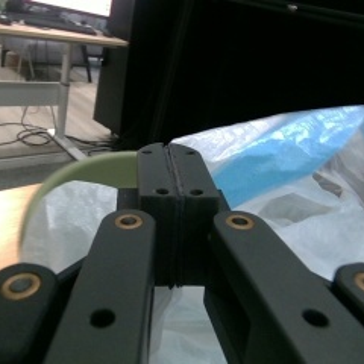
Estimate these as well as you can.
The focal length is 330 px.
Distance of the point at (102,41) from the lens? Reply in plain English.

Roughly 1.6m from the viewpoint.

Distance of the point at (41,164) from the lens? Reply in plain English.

Roughly 1.8m from the viewpoint.

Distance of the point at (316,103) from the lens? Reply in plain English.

Roughly 1.2m from the viewpoint.

